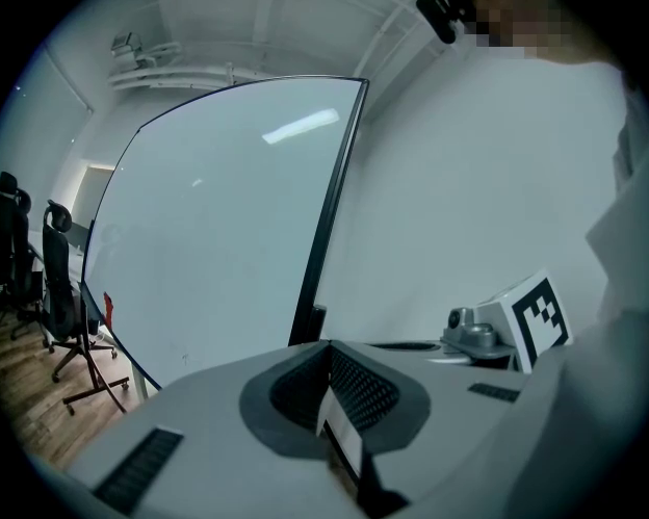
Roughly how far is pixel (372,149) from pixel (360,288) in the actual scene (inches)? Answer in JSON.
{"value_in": 57.9}
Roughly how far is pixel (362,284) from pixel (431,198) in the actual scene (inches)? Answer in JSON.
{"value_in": 29.0}
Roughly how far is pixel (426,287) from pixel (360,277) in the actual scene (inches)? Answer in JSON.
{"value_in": 21.4}
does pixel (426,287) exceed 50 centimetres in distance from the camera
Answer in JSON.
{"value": true}
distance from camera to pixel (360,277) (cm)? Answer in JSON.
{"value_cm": 118.5}
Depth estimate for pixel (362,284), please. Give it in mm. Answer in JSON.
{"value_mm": 1143}
